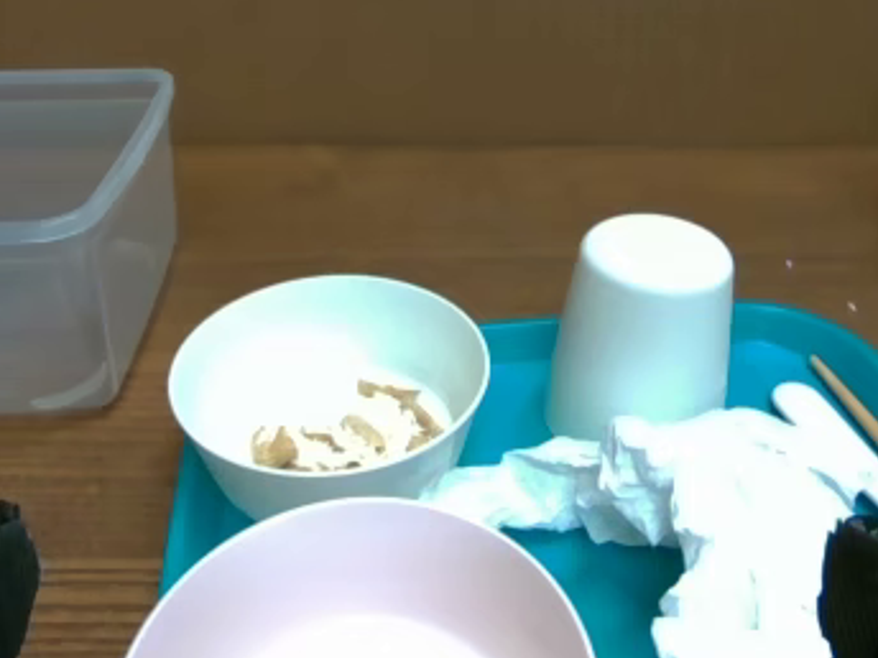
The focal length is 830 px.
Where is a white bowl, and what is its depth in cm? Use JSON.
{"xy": [373, 585], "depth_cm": 25.3}
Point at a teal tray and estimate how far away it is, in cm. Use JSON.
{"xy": [618, 580], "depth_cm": 28.5}
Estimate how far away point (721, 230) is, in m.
0.508
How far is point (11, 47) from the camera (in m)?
0.574
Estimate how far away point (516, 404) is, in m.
0.365
